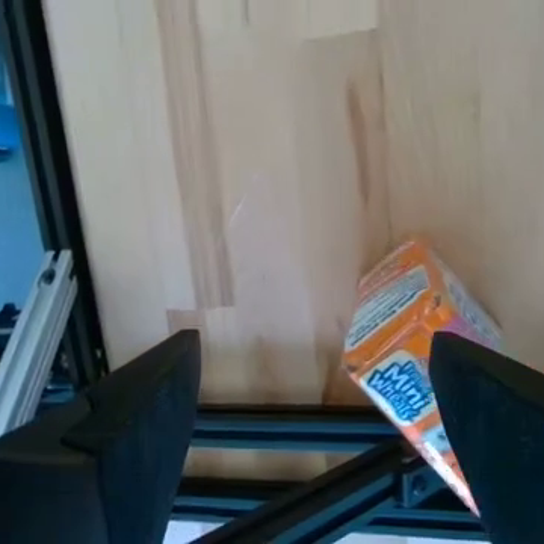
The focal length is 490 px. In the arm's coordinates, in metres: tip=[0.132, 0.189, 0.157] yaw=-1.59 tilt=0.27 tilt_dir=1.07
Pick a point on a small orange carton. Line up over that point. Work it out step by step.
Small orange carton: pixel (405, 355)
Spot straight below the gripper: (367, 233)
Offset right in the image ≈ 0.019 m
Offset up in the image ≈ -0.019 m
Image right, in the arm's axes = (cos(yaw), sin(yaw)) = (cos(-1.59), sin(-1.59)) = (-0.019, -1.000)
Image up, in the arm's axes = (-sin(yaw), cos(yaw)) = (1.000, -0.019)
Move = offset right × image right + offset up × image up = 0.019 × (-0.019, -1.000) + (-0.019) × (1.000, -0.019) = (-0.019, -0.019) m
New position = tip + move = (0.132, 0.189) + (-0.019, -0.019) = (0.113, 0.170) m
Distance to move = √((-0.019)² + (-0.019)²) = 0.027 m
Lined up already (within 0.02 m)? 0.027 ≥ 0.02, so no
